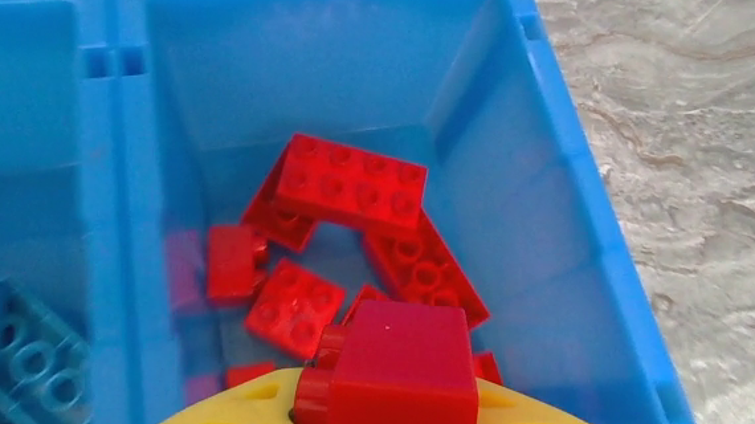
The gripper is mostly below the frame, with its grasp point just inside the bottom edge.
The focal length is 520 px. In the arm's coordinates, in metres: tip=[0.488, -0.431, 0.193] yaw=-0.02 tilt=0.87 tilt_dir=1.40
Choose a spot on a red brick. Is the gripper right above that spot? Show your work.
Red brick: at (400, 383)
Spot straight below the gripper: (379, 407)
Error right in the picture ≈ -0.003 m
Error up in the picture ≈ 0.002 m
Picture right, in the arm's axes = (cos(yaw), sin(yaw)) = (cos(-0.02), sin(-0.02)) = (1.000, -0.020)
Picture up, in the arm's axes = (-sin(yaw), cos(yaw)) = (0.020, 1.000)
Move = error right · picture right + error up · picture up = -0.003 · (1.000, -0.020) + 0.002 · (0.020, 1.000) = (-0.003, 0.002) m
New position = tip + move = (0.488, -0.431) + (-0.003, 0.002) = (0.485, -0.429) m
Distance to move = √((-0.003)² + 0.002²) = 0.004 m
Lined up (within 0.02 m)? 0.004 < 0.02, so yes
